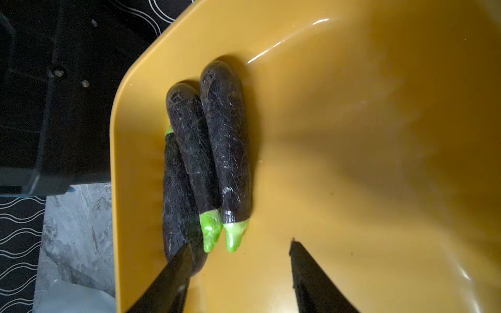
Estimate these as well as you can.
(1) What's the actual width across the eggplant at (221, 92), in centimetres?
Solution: 2.8 centimetres
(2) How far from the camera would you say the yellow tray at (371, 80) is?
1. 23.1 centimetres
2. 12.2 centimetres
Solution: 2
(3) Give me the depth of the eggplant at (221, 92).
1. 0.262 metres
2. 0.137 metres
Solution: 2
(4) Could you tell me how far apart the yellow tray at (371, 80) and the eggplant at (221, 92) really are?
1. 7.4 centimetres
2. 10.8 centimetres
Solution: 2
